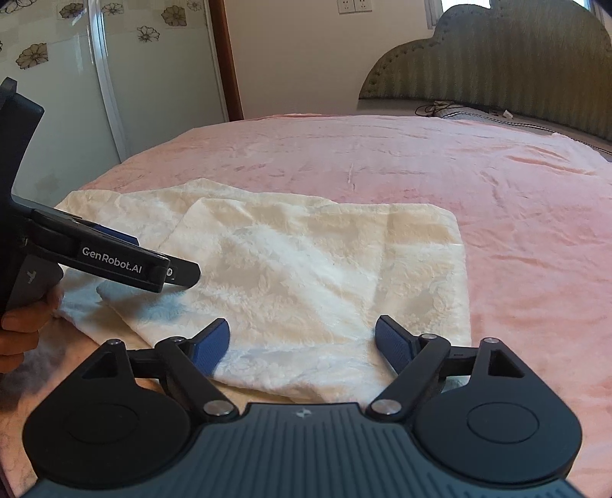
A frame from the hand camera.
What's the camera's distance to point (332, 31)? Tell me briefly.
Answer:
The distance from the camera to point (332, 31) is 112.8cm.
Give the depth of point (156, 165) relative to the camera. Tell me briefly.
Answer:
Seen from the camera, point (156, 165) lies at a depth of 52.6cm.
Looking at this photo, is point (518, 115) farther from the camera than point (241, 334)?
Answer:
Yes
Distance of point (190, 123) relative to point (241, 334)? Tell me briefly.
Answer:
The segment joining point (241, 334) and point (190, 123) has a length of 149.5cm.
